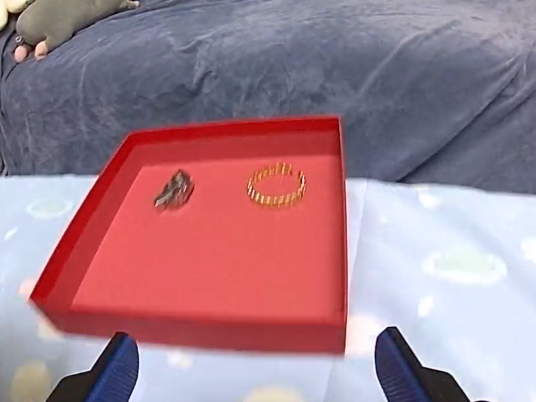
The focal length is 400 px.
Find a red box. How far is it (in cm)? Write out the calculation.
Pixel: (226, 272)
Endpoints: (64, 231), (346, 235)
Apparent size = sqrt((346 - 64)^2 + (235 - 231)^2) = 282 px
True size: about 25.0 cm
Depth = focal length * true size / apparent size = 400 * 25.0 / 282 = 35.5 cm
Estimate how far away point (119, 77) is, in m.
0.872
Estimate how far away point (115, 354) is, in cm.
9.9
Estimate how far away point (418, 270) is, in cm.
29.2
